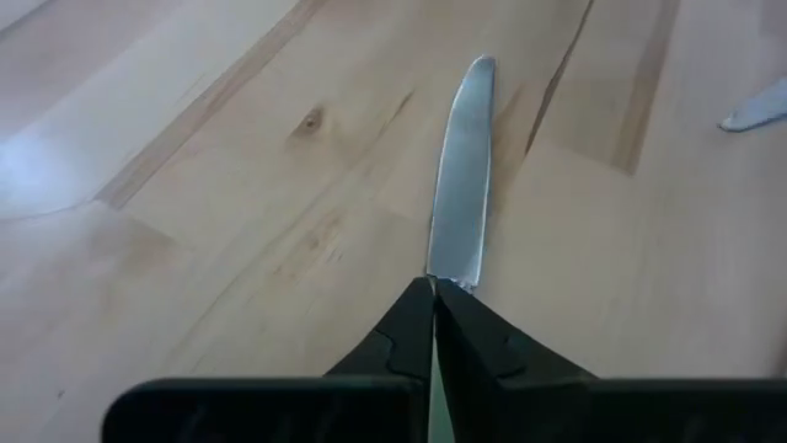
Question: How far laterally do the gripper fingers have to travel to be aligned with the blade located at (462, 172)? Report lengths in metres.
Answer: Right: 0.015 metres.

Question: find the forward offset of the blade located at (462, 172) from the fingertips along the approach axis
Report lengths in metres.
Answer: 0.057 metres.

